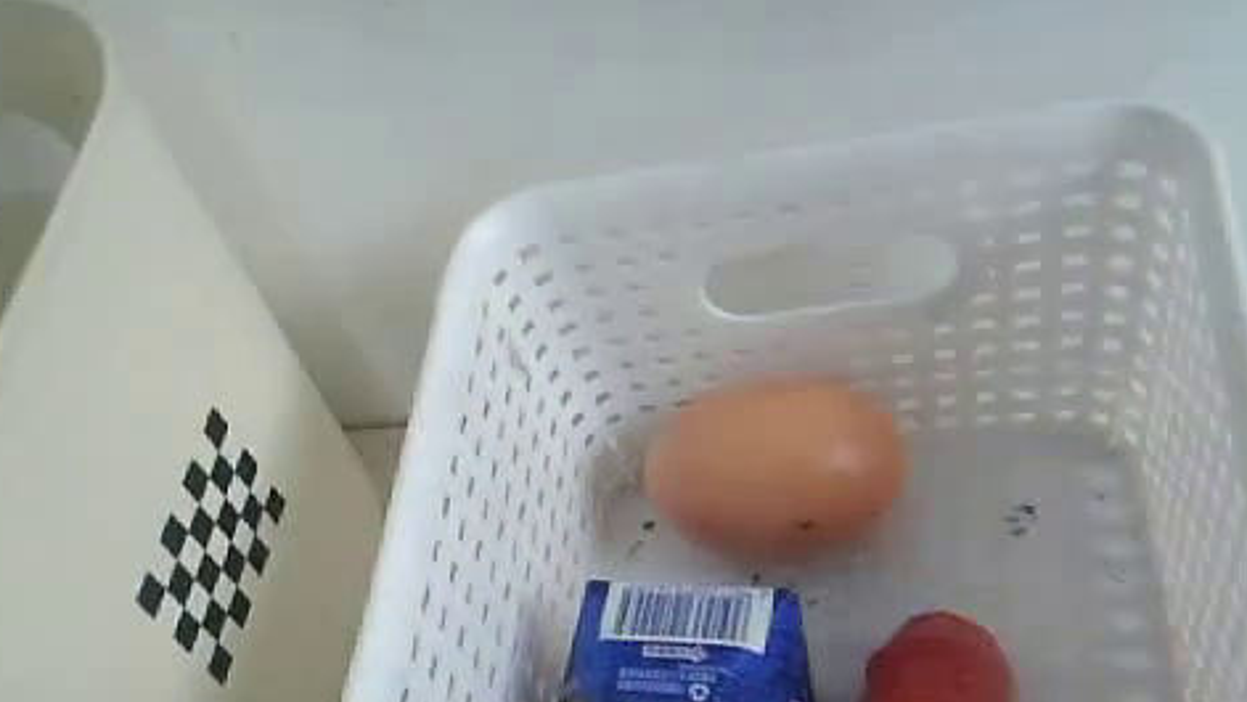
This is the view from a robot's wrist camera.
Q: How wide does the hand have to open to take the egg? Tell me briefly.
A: 39mm wide.
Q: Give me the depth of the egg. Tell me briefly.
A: Estimated at 279mm.
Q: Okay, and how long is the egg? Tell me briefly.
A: Estimated 59mm.
